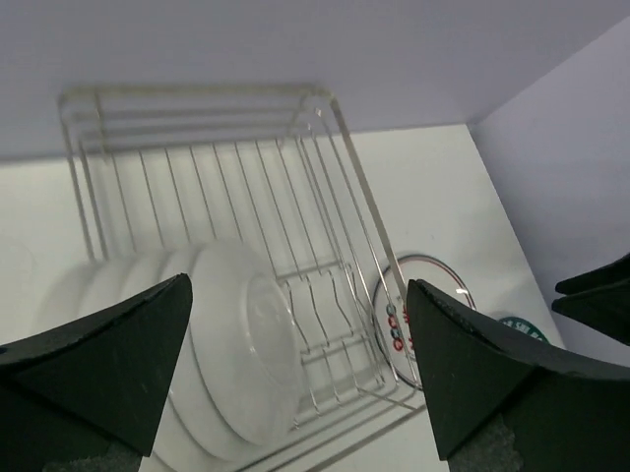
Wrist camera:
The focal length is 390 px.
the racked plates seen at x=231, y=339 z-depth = 309 mm
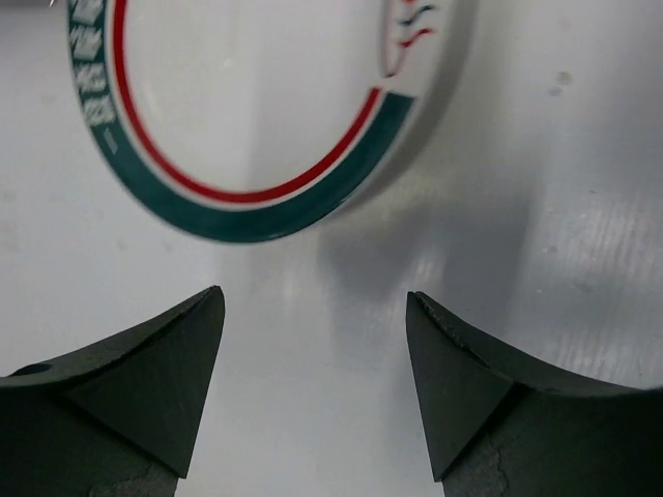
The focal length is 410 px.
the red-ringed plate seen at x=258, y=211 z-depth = 196 mm
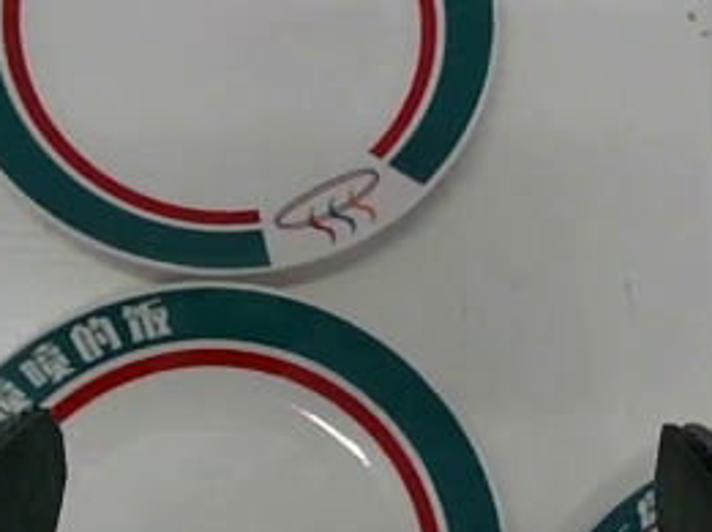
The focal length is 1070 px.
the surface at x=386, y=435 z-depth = 371 mm
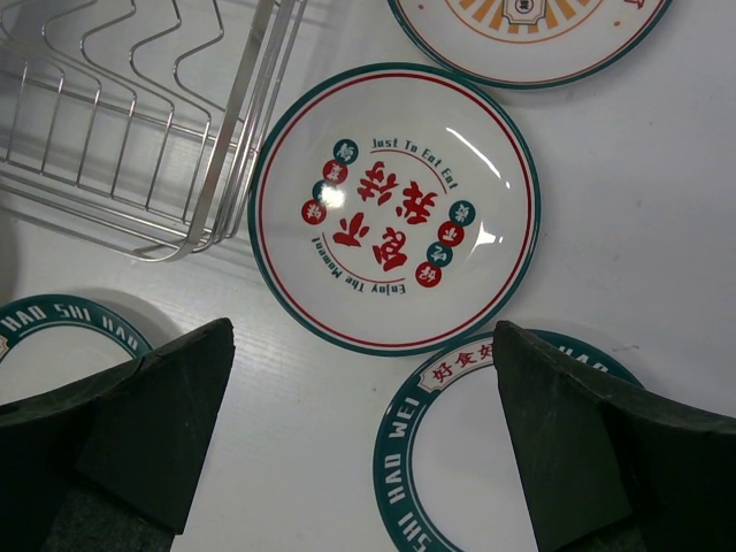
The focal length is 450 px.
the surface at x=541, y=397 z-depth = 105 mm
